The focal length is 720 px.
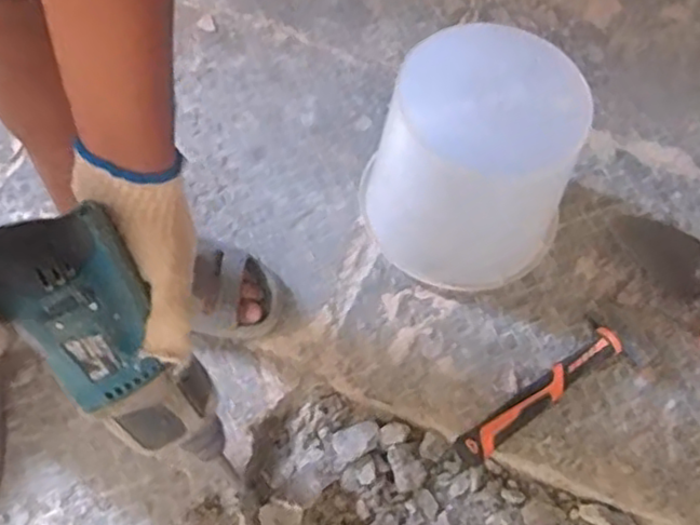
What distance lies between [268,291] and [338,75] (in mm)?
394

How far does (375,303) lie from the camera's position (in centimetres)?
94.0

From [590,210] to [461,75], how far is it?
1.103ft

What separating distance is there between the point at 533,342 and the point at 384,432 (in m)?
0.227

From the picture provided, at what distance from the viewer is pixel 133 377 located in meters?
0.504

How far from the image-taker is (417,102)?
2.622ft

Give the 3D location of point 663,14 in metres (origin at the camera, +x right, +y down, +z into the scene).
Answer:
(0.528, -0.417, 1.211)

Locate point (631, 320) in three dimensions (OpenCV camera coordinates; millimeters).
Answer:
(370, 76, 945)

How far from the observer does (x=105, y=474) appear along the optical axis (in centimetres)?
82.4

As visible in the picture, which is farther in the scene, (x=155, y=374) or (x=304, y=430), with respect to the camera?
(x=304, y=430)

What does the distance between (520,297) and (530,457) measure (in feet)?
0.680

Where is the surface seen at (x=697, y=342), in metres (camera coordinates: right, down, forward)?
(0.454, 0.105, 0.942)

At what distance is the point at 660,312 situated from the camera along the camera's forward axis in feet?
3.157

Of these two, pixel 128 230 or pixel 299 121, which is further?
pixel 299 121

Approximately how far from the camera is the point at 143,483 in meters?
0.836

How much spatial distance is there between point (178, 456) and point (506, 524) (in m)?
0.392

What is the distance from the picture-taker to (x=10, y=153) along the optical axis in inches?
39.81

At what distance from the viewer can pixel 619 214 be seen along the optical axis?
1.019 metres

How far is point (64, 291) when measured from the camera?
1.420ft

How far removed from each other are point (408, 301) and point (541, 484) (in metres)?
0.274

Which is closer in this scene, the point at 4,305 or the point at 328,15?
the point at 4,305

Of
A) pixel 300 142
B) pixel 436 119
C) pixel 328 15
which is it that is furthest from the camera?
pixel 328 15

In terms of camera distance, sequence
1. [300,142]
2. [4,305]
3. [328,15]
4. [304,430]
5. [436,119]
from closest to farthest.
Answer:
[4,305]
[436,119]
[304,430]
[300,142]
[328,15]
